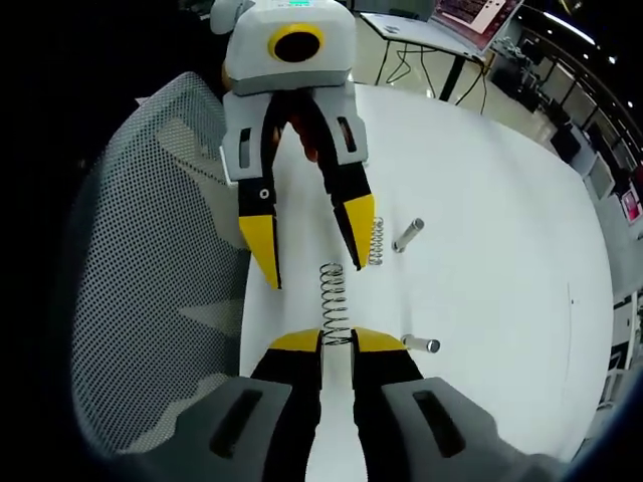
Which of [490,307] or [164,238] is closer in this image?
[164,238]

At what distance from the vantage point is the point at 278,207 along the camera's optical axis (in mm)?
250

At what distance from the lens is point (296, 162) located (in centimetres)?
27.9

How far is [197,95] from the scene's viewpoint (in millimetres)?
153

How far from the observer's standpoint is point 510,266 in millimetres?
223

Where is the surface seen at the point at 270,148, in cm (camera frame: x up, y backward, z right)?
(6.0, -12.9, -3.9)

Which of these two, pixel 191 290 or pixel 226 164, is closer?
pixel 226 164

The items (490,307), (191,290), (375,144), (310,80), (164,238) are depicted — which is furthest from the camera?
(375,144)

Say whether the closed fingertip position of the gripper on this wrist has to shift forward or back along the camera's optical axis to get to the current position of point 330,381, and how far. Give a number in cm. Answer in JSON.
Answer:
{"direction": "forward", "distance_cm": 4.8}

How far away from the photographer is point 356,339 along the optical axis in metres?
0.099

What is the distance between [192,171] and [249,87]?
124mm

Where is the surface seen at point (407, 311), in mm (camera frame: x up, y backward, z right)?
(-77, -203, 82)

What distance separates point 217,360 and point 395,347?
7.97 inches

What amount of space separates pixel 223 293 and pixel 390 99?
0.449 meters

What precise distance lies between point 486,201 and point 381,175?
181 mm

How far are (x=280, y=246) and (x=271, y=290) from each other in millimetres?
50

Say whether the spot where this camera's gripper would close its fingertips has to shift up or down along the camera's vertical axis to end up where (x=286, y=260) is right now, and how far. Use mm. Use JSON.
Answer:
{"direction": "up", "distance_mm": 38}

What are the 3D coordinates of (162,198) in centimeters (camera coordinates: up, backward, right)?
(3.6, -14.5, -15.0)

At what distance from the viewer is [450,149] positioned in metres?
0.307

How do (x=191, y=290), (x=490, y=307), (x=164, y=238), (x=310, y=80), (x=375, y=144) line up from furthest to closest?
(x=375, y=144), (x=490, y=307), (x=191, y=290), (x=164, y=238), (x=310, y=80)

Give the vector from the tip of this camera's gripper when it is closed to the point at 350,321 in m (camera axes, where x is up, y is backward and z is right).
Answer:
(-0.021, -0.073, 0.017)

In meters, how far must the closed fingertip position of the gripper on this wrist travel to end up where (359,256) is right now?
0.053

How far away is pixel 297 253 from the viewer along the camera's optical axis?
227 mm

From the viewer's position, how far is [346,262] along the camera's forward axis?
224 millimetres

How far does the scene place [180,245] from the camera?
168 millimetres

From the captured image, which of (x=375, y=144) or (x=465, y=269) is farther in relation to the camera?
(x=375, y=144)

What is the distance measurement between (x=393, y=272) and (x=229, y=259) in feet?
0.608
